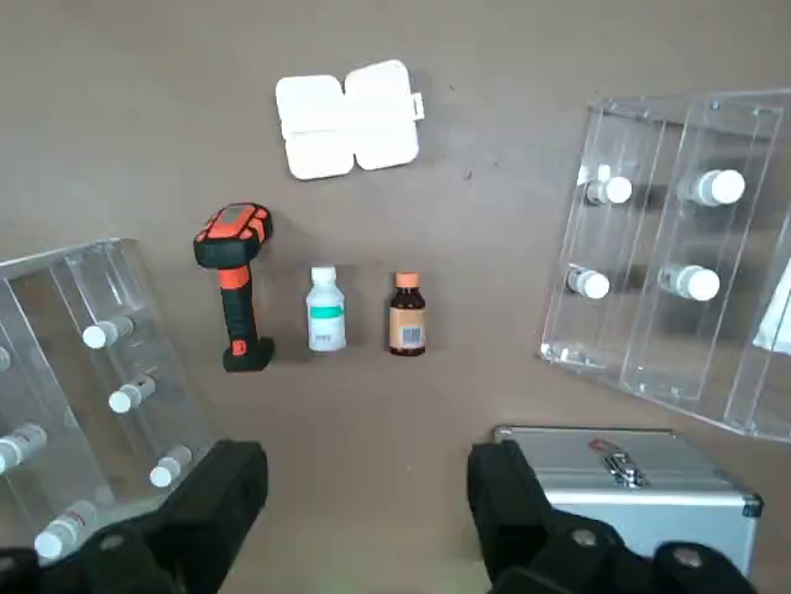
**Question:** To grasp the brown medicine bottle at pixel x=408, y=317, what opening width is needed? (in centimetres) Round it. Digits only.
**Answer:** 4

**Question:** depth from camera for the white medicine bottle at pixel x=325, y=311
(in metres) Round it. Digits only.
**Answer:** 0.56

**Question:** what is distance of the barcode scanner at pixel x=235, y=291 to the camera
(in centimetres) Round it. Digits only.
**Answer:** 52

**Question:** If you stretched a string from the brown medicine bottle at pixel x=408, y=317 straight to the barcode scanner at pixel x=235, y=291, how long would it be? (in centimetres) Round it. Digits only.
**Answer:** 20

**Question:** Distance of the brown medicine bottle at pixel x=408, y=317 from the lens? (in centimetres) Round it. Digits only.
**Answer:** 56

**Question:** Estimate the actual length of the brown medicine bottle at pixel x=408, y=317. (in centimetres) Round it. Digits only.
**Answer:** 10

